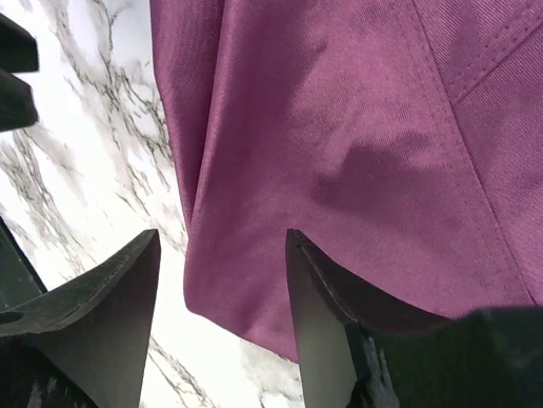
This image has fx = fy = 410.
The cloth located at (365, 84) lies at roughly 14.6 cm from the camera.
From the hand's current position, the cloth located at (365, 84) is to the right.
